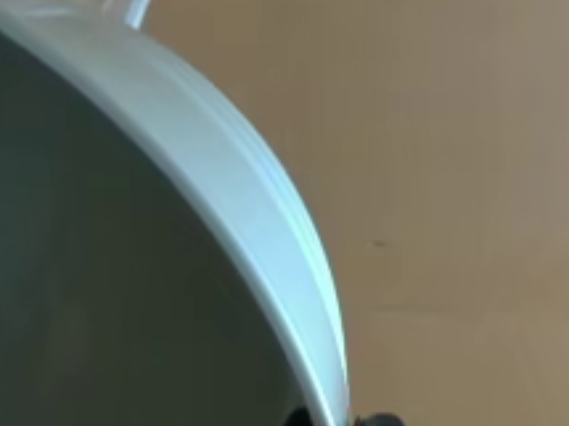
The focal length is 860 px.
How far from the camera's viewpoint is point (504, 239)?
2.582 feet

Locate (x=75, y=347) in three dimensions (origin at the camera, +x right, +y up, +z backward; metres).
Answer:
(-0.031, -0.020, -0.133)

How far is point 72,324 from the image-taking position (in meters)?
0.132

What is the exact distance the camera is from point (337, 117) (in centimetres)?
70.6

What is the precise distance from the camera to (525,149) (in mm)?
708

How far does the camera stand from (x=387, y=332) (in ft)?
2.965

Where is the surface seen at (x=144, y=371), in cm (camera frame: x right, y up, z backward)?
(-2.1, -2.3, -13.2)

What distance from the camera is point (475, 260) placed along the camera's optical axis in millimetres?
812

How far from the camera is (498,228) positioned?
2.547 ft

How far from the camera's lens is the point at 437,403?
3.235 feet

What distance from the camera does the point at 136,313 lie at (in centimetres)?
12.9
